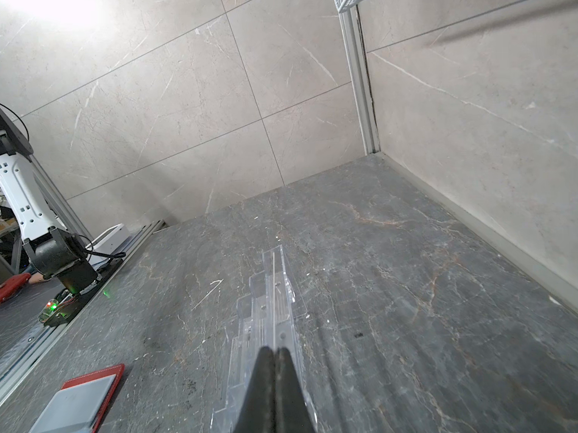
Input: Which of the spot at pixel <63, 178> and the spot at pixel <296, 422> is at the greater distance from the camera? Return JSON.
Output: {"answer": "spot at pixel <63, 178>"}
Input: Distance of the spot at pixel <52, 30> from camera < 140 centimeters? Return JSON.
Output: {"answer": true}
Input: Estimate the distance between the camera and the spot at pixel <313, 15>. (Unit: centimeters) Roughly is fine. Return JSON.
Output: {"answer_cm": 64}
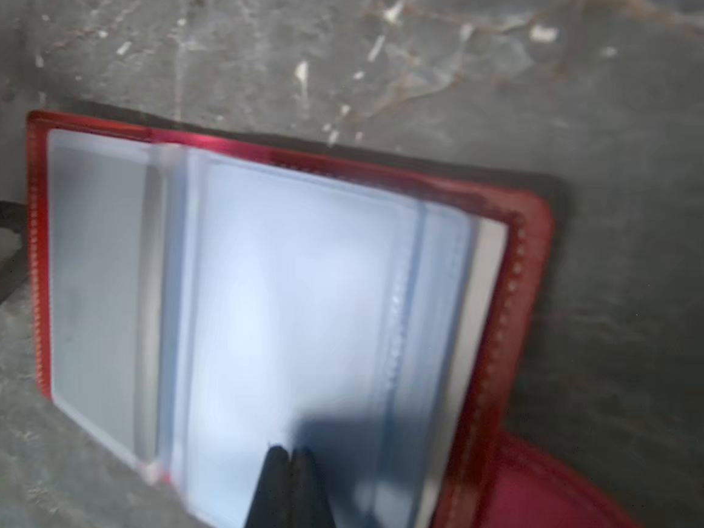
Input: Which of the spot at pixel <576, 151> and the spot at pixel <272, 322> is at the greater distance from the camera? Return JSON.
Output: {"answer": "spot at pixel <272, 322>"}
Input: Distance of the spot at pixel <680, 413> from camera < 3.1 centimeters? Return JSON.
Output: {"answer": false}
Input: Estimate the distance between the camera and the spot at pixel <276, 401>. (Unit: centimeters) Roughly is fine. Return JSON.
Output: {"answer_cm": 10}
